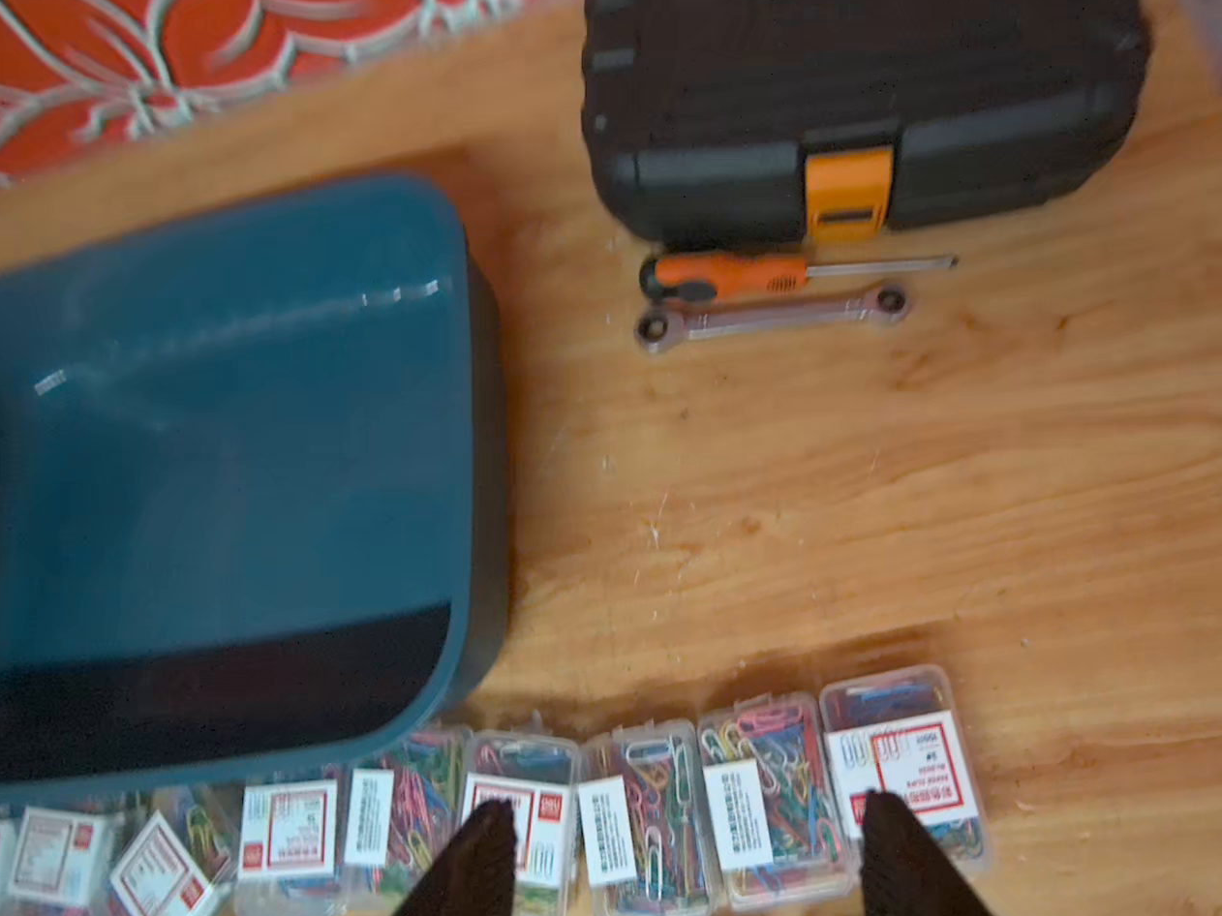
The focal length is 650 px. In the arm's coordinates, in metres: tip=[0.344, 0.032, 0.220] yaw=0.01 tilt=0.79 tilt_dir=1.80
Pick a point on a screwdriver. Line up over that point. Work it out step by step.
Screwdriver: pixel (787, 272)
Spot straight below the gripper: (788, 737)
Error right in the image ≈ 0.006 m
Error up in the image ≈ 0.201 m
Image right, in the arm's axes = (cos(yaw), sin(yaw)) = (cos(0.01), sin(0.01)) = (1.000, 0.010)
Image up, in the arm's axes = (-sin(yaw), cos(yaw)) = (-0.010, 1.000)
Move = error right × image right + error up × image up = 0.006 × (1.000, 0.010) + 0.201 × (-0.010, 1.000) = (0.004, 0.201) m
New position = tip + move = (0.344, 0.032) + (0.004, 0.201) = (0.348, 0.233) m
Distance to move = √(0.004² + 0.201²) = 0.201 m
Already lined up (within 0.02 m)? 0.201 ≥ 0.02, so no
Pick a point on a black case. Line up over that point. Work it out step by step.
Black case: pixel (857, 65)
Spot straight below the gripper: (788, 737)
Error right in the image ≈ 0.043 m
Error up in the image ≈ 0.259 m
Image right, in the arm's axes = (cos(yaw), sin(yaw)) = (cos(0.01), sin(0.01)) = (1.000, 0.010)
Image up, in the arm's axes = (-sin(yaw), cos(yaw)) = (-0.010, 1.000)
Move = error right × image right + error up × image up = 0.043 × (1.000, 0.010) + 0.259 × (-0.010, 1.000) = (0.040, 0.259) m
New position = tip + move = (0.344, 0.032) + (0.040, 0.259) = (0.384, 0.291) m
Distance to move = √(0.040² + 0.259²) = 0.262 m
Already lined up (within 0.02 m)? 0.262 ≥ 0.02, so no
